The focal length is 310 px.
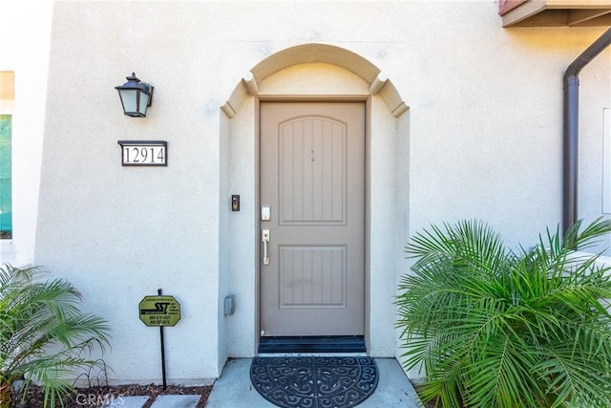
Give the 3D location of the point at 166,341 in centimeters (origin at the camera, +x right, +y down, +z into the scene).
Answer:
(-112, 110, 250)

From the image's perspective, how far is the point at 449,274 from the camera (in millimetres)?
1875

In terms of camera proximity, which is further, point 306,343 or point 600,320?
point 306,343

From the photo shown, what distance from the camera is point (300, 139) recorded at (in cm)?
291

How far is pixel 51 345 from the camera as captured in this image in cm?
248

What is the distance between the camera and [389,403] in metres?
2.27

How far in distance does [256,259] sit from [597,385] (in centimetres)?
227

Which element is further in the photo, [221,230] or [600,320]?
[221,230]

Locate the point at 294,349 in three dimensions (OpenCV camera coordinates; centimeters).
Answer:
(-10, 133, 285)

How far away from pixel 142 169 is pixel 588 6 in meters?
3.44

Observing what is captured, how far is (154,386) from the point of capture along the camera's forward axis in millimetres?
2492

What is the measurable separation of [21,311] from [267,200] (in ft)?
6.29

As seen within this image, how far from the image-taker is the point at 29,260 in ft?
8.64

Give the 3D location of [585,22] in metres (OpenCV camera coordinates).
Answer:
(2.19, -1.42, 2.44)

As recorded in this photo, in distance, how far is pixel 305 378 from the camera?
2490mm

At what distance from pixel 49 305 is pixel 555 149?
3.94 metres

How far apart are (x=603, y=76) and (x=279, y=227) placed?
9.75 ft

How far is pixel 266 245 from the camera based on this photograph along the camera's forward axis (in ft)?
9.59

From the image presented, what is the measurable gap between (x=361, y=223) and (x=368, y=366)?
4.07 ft

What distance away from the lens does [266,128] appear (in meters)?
2.90

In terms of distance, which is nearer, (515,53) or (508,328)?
(508,328)
